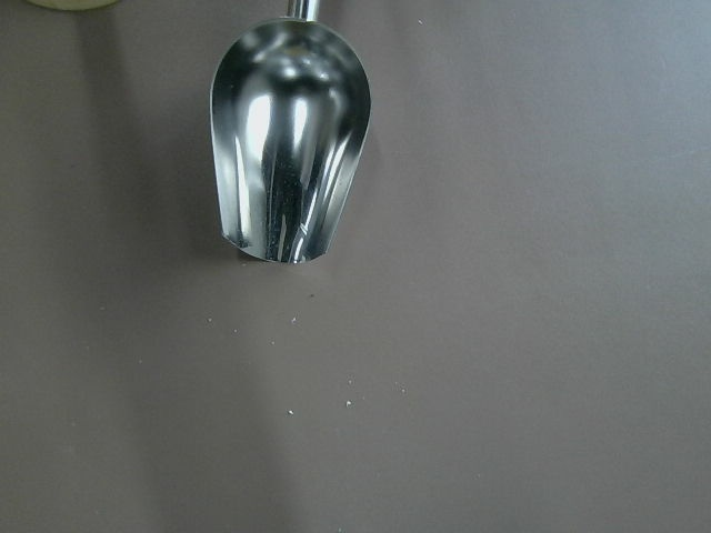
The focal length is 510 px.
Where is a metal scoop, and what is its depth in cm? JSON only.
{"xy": [288, 144], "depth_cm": 31.7}
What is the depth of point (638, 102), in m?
0.353
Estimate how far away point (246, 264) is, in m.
0.347
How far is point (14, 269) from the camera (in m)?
0.342
